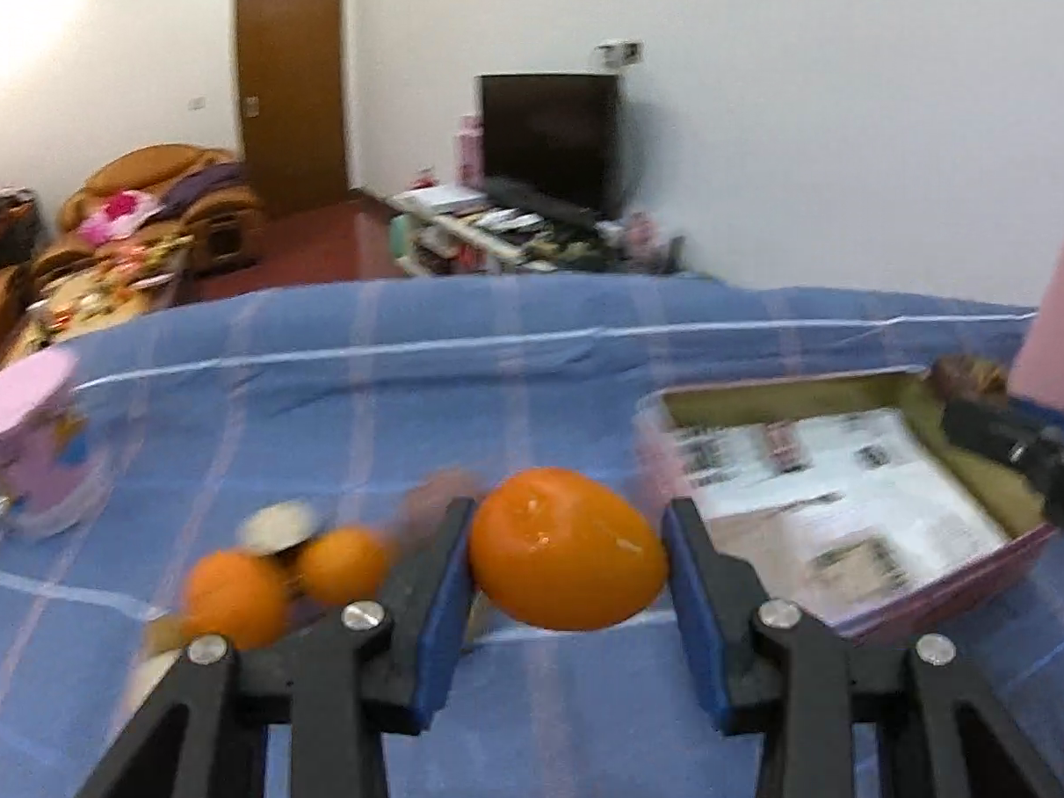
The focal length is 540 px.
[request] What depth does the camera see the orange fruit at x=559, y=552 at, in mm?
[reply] 98 mm.
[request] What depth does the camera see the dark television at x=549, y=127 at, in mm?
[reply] 1634 mm.
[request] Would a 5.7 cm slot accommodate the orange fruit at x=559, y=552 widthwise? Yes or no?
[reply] Yes.
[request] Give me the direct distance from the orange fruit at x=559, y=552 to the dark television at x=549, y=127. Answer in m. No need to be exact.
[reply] 1.76 m.
